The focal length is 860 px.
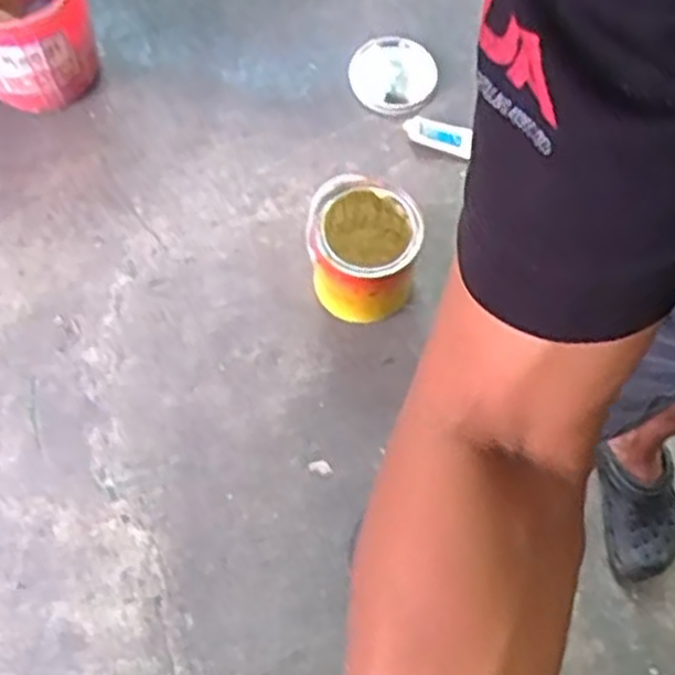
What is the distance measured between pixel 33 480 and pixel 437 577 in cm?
108.3

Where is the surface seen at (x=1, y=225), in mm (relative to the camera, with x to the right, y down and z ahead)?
(-555, -183, 1452)

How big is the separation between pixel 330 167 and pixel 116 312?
42.7 cm

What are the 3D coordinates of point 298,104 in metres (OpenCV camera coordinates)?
(-0.069, -0.411, 1.573)

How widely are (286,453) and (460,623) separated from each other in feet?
3.271

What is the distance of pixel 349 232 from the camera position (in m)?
1.363

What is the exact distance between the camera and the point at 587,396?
0.276 m

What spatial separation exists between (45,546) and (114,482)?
0.424 feet

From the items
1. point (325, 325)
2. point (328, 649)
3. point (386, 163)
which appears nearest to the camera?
point (328, 649)

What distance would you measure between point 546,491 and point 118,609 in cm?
101.9

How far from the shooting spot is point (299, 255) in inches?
54.95

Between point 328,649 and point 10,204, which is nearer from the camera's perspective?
point 328,649

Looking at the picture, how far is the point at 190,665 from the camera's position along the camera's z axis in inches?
45.62

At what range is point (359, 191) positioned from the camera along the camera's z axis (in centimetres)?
132.2

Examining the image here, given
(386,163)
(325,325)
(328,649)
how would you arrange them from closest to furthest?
(328,649) < (325,325) < (386,163)

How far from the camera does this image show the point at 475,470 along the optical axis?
289mm

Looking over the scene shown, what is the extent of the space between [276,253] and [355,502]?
0.424 m

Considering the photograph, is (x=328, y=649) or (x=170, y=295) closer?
(x=328, y=649)

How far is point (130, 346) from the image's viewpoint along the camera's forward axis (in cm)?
133.2

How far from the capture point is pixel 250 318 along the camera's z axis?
136.4cm

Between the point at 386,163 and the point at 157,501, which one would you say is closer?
the point at 157,501

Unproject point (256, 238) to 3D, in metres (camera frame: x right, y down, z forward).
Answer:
(-0.132, -0.159, 1.424)

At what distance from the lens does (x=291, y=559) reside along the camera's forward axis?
1216 mm
